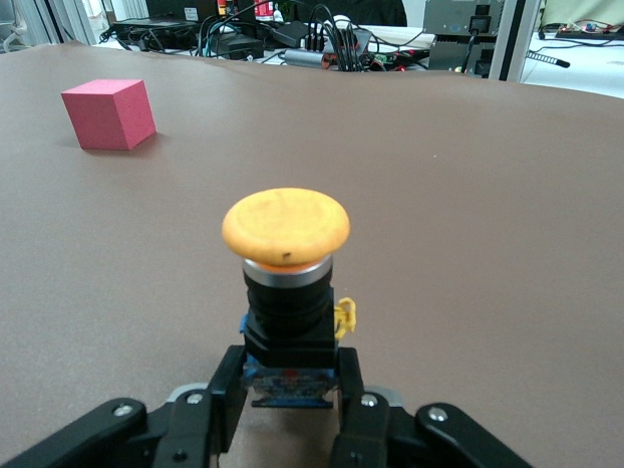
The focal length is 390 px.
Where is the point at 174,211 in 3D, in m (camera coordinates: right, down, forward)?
(-0.109, -0.018, 0.308)

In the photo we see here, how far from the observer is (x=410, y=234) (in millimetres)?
270

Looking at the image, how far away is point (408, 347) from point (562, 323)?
84 millimetres

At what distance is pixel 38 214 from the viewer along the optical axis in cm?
31.1

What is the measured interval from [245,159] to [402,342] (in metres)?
0.258

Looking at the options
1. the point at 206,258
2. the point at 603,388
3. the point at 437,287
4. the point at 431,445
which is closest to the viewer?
the point at 431,445

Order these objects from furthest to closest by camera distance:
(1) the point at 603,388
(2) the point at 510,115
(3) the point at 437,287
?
(2) the point at 510,115, (3) the point at 437,287, (1) the point at 603,388

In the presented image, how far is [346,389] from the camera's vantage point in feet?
0.417

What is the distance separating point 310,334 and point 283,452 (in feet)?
0.190

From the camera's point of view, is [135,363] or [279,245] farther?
[135,363]

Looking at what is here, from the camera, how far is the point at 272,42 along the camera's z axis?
39.88 inches

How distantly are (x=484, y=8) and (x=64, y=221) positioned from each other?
651 mm

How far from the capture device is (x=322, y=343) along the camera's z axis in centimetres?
12.7

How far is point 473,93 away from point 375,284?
43.9 cm

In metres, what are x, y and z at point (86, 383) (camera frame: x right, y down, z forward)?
(-0.105, 0.069, 0.180)

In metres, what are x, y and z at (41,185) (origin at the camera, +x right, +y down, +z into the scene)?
(-0.248, -0.045, 0.356)

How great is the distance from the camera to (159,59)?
2.810 feet

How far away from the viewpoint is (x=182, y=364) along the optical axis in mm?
187

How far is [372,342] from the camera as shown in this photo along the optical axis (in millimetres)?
193

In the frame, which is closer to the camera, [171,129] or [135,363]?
[135,363]

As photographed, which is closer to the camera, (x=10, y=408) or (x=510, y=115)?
(x=10, y=408)

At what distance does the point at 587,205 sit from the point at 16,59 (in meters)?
1.155

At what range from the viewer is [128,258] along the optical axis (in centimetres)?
25.9
